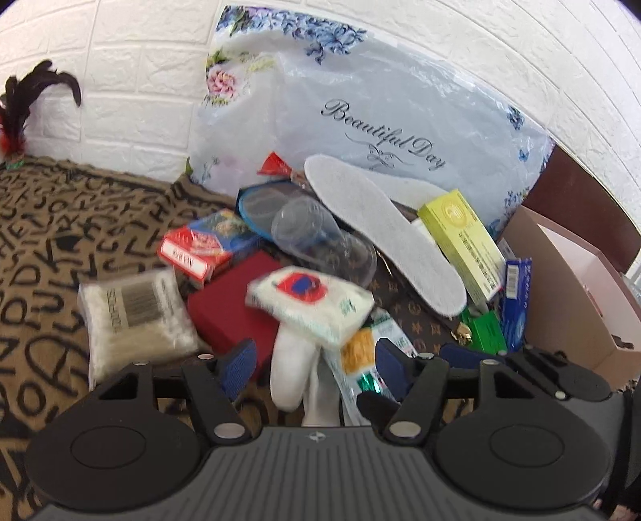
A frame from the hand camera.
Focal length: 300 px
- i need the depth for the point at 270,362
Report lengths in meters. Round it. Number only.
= 0.19
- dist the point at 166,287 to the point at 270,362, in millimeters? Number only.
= 95
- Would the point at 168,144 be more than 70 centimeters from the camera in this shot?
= no
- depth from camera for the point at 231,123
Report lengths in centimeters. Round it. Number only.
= 33
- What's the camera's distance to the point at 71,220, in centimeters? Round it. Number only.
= 25
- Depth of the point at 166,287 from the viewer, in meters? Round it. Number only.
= 0.20
